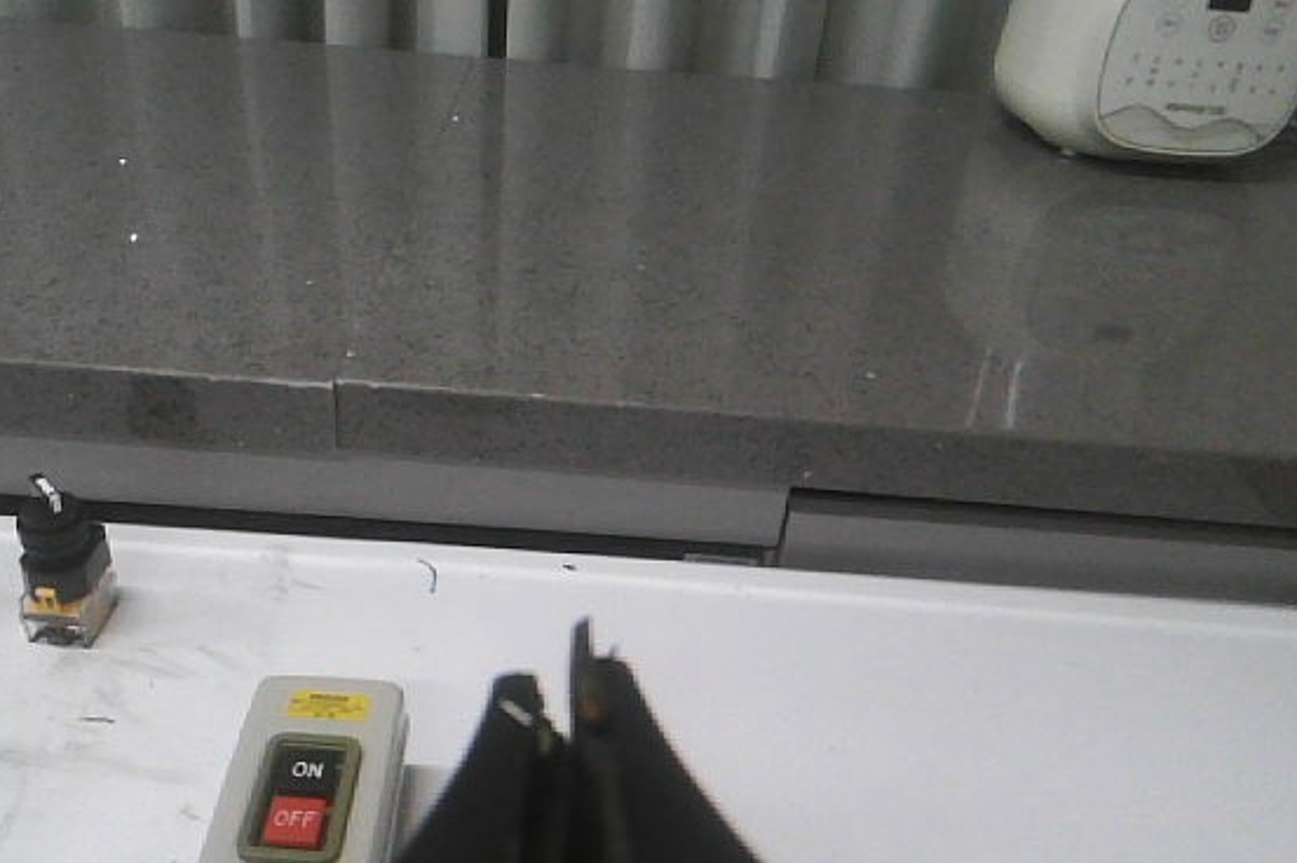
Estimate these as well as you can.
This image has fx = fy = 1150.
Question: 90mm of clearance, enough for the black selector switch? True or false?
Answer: true

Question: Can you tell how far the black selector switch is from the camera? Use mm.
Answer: 491

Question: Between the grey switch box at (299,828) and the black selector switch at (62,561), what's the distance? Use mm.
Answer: 187

